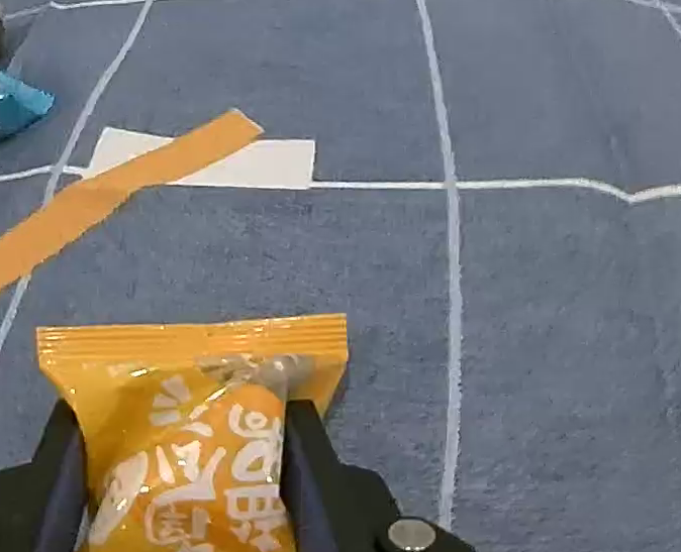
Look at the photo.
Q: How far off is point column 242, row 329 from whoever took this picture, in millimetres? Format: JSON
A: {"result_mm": 117}
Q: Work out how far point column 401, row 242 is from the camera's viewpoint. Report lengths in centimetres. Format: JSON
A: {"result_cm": 17.5}
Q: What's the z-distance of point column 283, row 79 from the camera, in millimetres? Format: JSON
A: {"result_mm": 221}
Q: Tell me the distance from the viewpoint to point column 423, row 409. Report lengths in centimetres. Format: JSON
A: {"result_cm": 14.6}
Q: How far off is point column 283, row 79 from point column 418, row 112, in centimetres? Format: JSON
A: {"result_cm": 5.3}
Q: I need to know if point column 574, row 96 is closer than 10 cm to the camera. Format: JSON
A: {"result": false}
